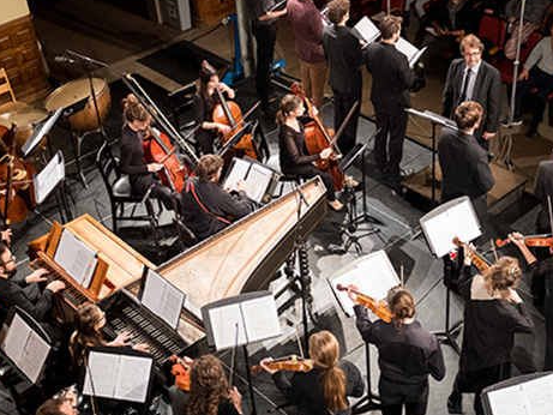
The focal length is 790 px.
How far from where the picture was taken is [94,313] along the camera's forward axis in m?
4.61

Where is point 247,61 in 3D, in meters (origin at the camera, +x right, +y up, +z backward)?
(-0.32, 1.66, -9.07)

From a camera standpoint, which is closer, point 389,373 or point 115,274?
point 389,373

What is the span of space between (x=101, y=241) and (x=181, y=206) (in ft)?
2.09

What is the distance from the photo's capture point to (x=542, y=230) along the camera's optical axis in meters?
5.52

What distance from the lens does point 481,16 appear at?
845 cm

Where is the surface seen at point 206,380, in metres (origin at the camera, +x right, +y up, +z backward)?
(-0.34, -0.85, -3.88)

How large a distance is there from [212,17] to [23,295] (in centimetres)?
612

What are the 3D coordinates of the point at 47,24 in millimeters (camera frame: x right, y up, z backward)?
(-2932, 2350, -10443)

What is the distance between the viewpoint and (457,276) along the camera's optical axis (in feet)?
19.7

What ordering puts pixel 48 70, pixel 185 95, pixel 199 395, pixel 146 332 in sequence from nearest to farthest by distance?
1. pixel 199 395
2. pixel 146 332
3. pixel 185 95
4. pixel 48 70

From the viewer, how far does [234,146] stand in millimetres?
6716

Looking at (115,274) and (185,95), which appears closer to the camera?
(115,274)

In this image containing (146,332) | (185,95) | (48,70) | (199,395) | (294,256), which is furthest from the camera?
(48,70)

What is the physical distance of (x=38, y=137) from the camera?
6.27 metres

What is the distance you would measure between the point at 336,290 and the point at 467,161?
1.52 metres

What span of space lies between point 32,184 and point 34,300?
1.30m

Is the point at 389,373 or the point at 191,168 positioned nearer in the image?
the point at 389,373

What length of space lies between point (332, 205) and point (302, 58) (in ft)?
5.58

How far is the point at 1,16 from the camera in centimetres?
871

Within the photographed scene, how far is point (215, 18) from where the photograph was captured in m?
10.5

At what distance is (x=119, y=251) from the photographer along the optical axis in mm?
5692

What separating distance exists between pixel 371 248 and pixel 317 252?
457 millimetres
